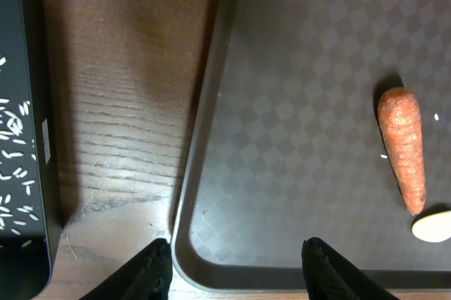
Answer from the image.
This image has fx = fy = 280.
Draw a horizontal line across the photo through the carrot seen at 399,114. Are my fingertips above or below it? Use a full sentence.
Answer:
The fingertips appear below the carrot seen at 399,114 in the photo.
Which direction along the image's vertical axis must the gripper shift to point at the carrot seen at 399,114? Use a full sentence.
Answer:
In the camera picture, the jaws need to travel toward the carrot seen at 399,114 by going up.
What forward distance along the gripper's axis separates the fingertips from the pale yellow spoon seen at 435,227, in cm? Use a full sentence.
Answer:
Along the tool axis, the pale yellow spoon seen at 435,227 sits beyond the tool tip by 13.8cm.
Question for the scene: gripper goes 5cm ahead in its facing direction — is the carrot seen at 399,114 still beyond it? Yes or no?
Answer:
yes
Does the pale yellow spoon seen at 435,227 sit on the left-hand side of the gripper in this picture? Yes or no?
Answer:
no
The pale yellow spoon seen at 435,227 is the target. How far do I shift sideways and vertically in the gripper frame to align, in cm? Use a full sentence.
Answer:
The in-plane displacement from the gripper axis to the pale yellow spoon seen at 435,227 amounts to 19.4cm to the right and 10.9cm down.
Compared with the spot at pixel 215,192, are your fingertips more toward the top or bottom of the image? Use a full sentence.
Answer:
The fingertips are nearer the bottom of the image than the spot at pixel 215,192.
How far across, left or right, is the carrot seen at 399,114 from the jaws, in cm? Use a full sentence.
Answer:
The side-to-side move that centers the gripper on the carrot seen at 399,114 is 11.4cm to the right.
